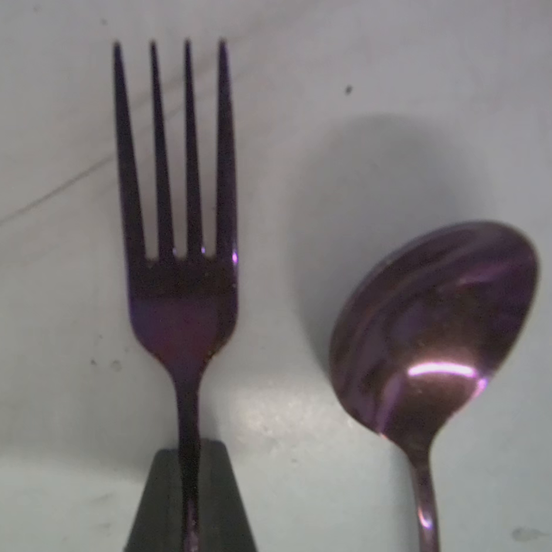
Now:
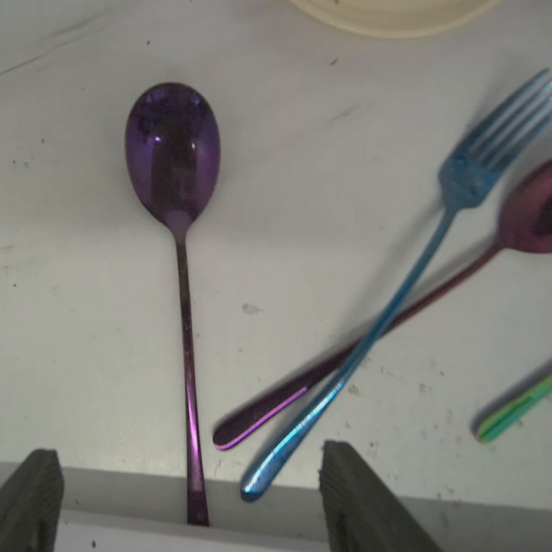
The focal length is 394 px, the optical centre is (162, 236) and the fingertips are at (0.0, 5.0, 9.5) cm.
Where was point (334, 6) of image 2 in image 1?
out of view
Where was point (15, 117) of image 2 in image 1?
[83, 281]
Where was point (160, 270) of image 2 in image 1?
[378, 499]
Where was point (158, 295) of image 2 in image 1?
[371, 534]
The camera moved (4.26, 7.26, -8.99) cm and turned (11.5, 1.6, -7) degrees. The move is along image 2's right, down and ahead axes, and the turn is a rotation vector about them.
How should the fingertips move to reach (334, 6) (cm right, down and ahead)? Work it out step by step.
Same point in image 1: out of view, so can't triangulate
Estimated depth ≈ 16.5 cm
Right of the camera ≈ 7.2 cm
Down from the camera ≈ -9.0 cm
From the fingertips = (right, down, depth) - fingertips = (7.2, -9.0, 16.5) - (0.0, 5.0, 9.5) = (7.2, -14.0, 7.0) cm
Between the fingers? no
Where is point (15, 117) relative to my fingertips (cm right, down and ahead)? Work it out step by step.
Same point in image 1: (83, 281)
Lens distortion: small
Corrected for the turn = (83, 281) rotated by (-11.5, -1.6, 7) degrees = (58, 353)
Shift in y = 353 - 117 = 236 px
Pixels from centre = 353 - 236 = 117 px
Depth = (focal length × move down - pixels from centre × move ahead) / shift = (394 × 7.26 - 117 × (-8.99)) / 236 = (2860.44 - (-1051.83)) / 236 = 3912.27 / 236 = 16.6 cm
Right of the camera ≈ -6.2 cm
Down from the camera ≈ -4.7 cm
From the fingertips = (right, down, depth) - fingertips = (-6.2, -4.7, 16.6) - (0.0, 5.0, 9.5) = (-6.2, -9.7, 7.1) cm
Between the fingers? no
